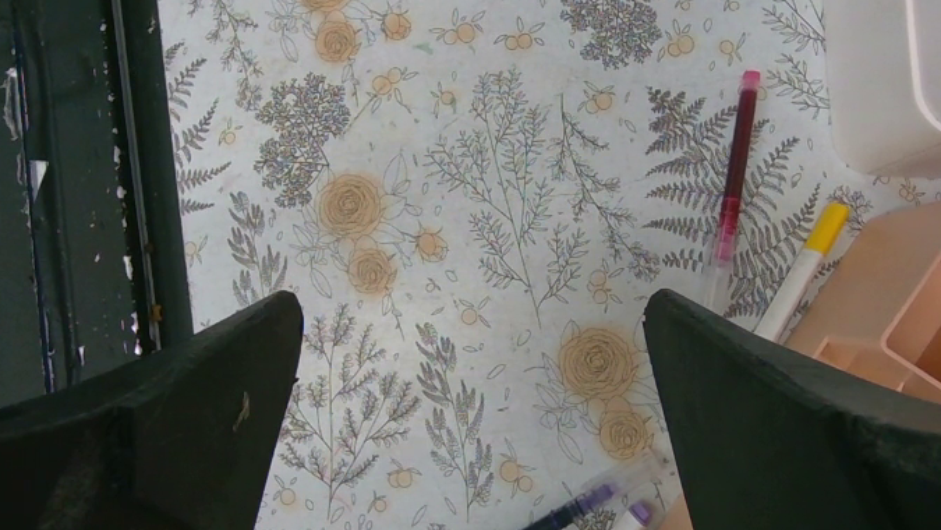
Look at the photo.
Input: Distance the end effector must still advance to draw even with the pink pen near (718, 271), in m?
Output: It's 0.118 m.
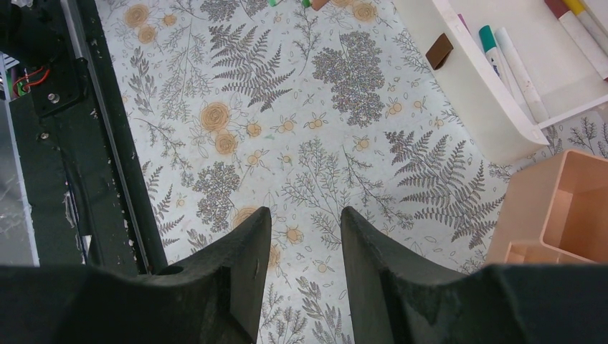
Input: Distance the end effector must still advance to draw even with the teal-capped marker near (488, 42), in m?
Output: It's 0.261 m.
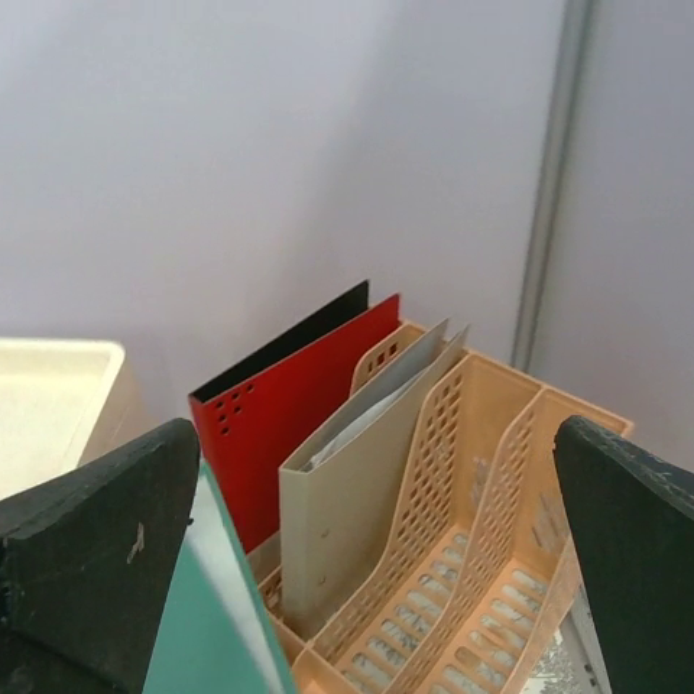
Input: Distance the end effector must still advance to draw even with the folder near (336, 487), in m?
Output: It's 0.159 m.
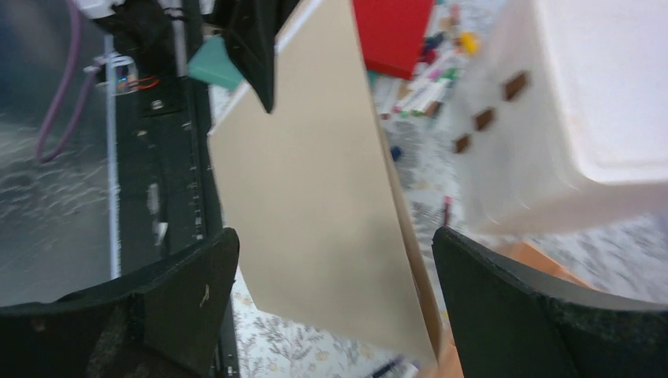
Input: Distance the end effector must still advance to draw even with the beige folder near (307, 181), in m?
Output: It's 0.101 m.
